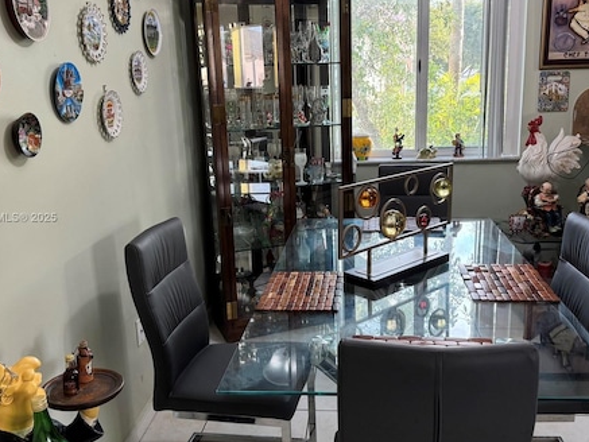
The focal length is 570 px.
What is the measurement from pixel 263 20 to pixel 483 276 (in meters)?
1.79

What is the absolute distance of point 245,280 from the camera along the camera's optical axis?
3231mm

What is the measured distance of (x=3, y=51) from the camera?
149 cm

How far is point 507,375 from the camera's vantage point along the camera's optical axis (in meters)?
1.09

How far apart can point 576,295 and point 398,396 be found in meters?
1.11

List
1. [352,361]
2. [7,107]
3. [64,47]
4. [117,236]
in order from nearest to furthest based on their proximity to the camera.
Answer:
[352,361] → [7,107] → [64,47] → [117,236]

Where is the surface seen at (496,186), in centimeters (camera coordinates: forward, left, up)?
(353, -126, 21)

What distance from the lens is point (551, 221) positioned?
3133 millimetres

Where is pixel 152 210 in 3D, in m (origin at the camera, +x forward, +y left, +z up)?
(2.56, 0.63, 0.04)

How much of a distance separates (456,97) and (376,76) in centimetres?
51

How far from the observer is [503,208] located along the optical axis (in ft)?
11.6

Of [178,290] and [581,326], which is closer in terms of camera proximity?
[581,326]

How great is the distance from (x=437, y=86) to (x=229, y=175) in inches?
56.7

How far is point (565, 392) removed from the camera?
1393 mm

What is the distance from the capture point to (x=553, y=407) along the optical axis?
1.71 m

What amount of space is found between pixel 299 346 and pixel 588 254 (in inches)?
40.9

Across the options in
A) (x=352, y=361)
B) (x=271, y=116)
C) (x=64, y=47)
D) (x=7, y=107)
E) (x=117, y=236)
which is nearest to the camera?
(x=352, y=361)

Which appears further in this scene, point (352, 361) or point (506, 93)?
point (506, 93)

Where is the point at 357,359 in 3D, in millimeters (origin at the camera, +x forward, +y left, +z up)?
(1130, -126, -273)

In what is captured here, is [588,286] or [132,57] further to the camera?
[132,57]

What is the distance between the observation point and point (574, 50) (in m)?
3.27

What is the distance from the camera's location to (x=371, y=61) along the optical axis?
353cm

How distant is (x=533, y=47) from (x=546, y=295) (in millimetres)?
2056
